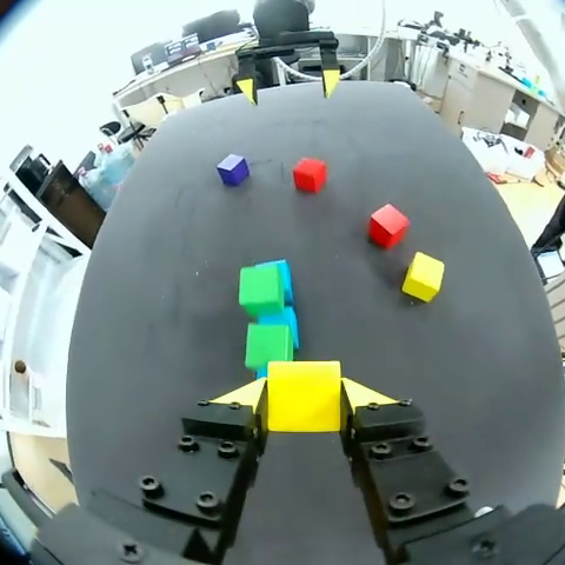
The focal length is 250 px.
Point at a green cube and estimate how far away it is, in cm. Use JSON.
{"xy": [270, 341], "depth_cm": 16.7}
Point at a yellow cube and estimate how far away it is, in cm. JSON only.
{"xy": [424, 277], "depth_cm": 20.6}
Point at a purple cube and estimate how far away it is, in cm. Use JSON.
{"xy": [233, 170], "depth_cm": 29.9}
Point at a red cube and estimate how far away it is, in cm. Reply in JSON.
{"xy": [390, 224], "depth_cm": 23.4}
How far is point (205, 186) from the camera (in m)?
0.331
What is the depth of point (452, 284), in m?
0.232
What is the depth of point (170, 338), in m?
0.236
